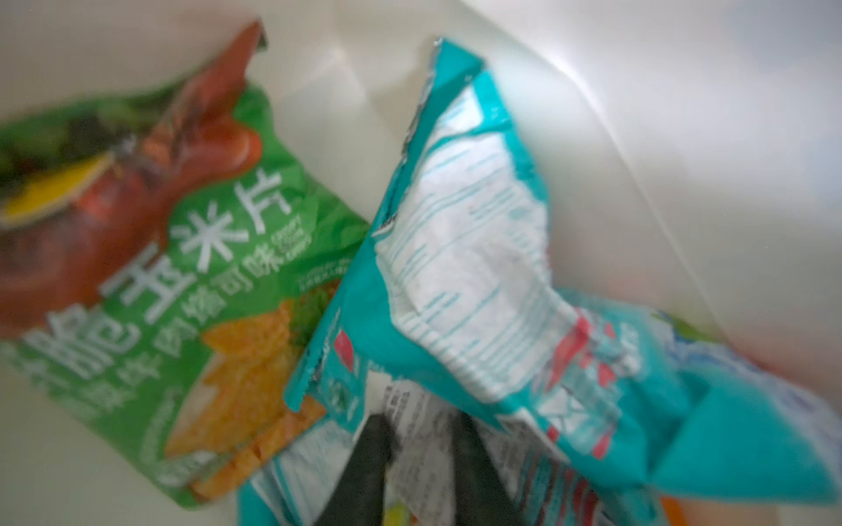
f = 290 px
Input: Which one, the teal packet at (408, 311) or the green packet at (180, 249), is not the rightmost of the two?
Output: the green packet
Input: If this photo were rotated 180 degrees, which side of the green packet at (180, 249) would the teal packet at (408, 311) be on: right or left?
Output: left
